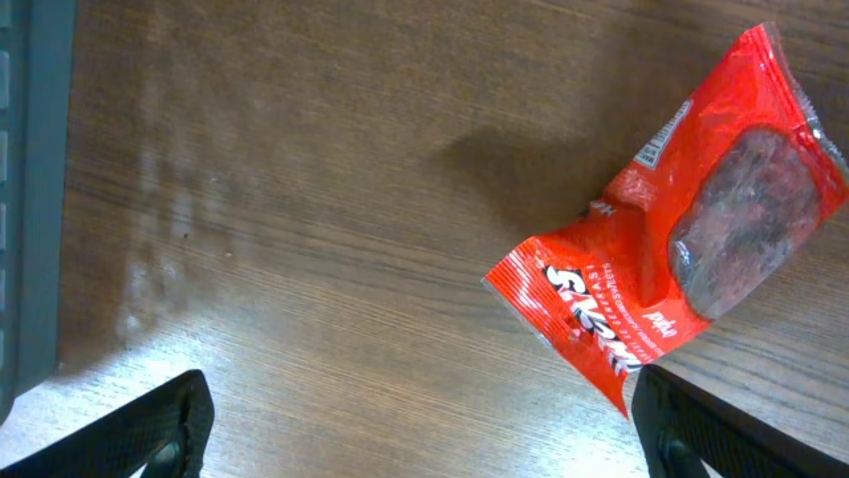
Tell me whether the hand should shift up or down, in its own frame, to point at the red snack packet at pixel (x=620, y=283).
down
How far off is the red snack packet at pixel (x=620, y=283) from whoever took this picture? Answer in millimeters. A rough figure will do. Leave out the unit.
181
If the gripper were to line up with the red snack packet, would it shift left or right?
right
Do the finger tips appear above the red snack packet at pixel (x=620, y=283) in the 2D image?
no
